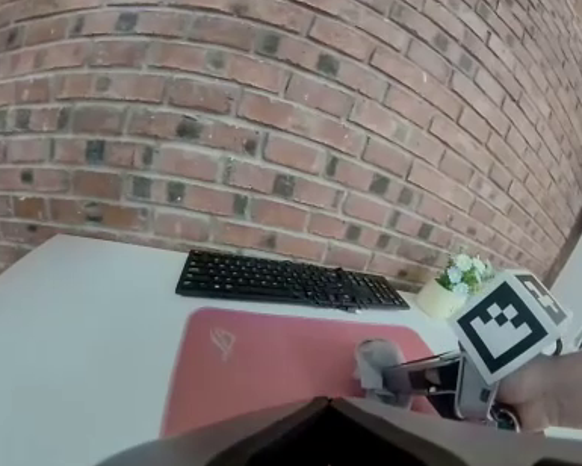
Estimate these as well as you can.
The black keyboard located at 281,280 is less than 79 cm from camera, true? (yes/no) yes
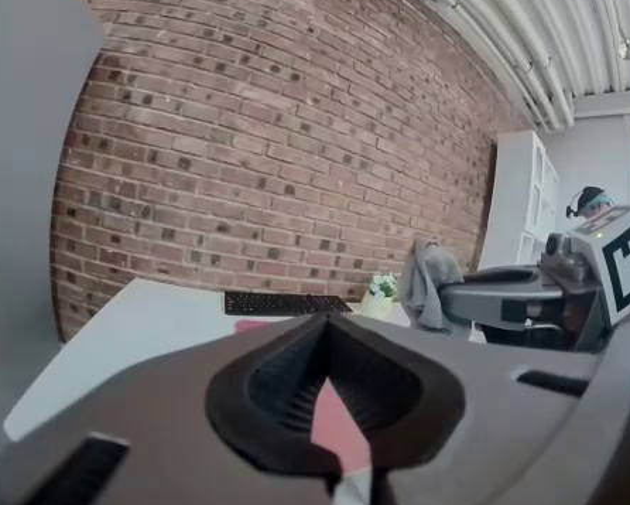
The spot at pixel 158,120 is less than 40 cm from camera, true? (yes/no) no
